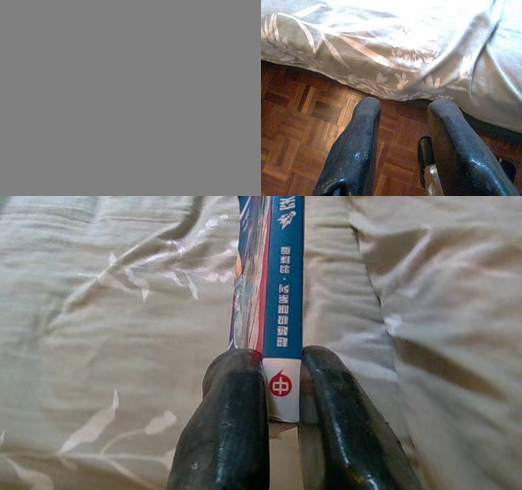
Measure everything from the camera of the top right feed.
**Question:** Relative to the camera, is the point at (x=320, y=32) farther off than the wooden parquet floor located at (x=298, y=122)? Answer yes or no.
**Answer:** no

**Question:** Estimate how far from the lens the point at (x=410, y=40) is.
**Answer:** It's about 0.287 m away.

**Question:** For the point at (x=416, y=11) and the point at (x=298, y=62), whose distance to the camera is larger?
**Answer:** The point at (x=298, y=62), by depth.

**Question:** How long would a straight line from the point at (x=416, y=11) to the wooden parquet floor located at (x=298, y=122) be?
**Answer:** Roughly 0.703 m in a straight line.

**Question:** From where this photo was taken, how far away is the point at (x=334, y=53)?
**Answer:** That's 0.326 m.

